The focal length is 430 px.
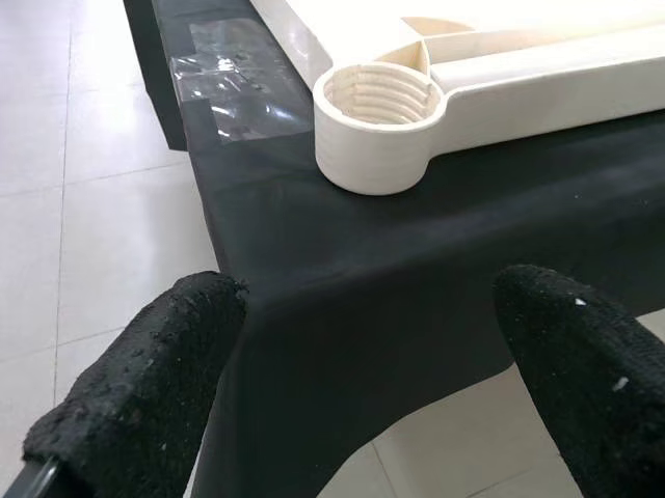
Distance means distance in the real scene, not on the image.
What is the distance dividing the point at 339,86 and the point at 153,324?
0.597ft

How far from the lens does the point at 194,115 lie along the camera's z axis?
27.2 centimetres

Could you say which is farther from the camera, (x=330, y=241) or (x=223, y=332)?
(x=330, y=241)

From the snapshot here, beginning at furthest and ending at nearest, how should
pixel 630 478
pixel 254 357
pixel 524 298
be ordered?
pixel 254 357
pixel 524 298
pixel 630 478

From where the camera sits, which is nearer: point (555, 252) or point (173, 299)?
point (173, 299)

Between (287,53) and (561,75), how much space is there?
0.193 m

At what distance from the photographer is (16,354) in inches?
33.39

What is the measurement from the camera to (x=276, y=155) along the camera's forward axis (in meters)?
0.247

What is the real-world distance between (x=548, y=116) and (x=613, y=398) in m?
0.214

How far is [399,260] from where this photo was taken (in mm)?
207

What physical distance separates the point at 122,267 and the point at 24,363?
0.271 m

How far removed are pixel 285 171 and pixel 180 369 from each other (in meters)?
0.181

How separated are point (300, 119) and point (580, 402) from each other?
0.774ft

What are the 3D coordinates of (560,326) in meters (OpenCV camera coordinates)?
(0.040, 0.014, 0.074)

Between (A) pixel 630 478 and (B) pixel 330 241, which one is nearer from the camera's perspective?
(A) pixel 630 478

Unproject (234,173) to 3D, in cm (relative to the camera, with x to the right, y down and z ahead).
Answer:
(-5.7, -4.2, 23.7)

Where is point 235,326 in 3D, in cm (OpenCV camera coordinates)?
(-2.3, 1.8, 9.8)

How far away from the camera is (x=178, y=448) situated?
68mm

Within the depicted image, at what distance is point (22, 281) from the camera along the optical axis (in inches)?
37.28

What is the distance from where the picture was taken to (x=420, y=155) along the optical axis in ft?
0.686

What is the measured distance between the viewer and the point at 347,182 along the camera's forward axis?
225 millimetres

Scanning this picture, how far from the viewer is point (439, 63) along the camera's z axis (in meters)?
0.241

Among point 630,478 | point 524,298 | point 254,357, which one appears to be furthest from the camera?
point 254,357
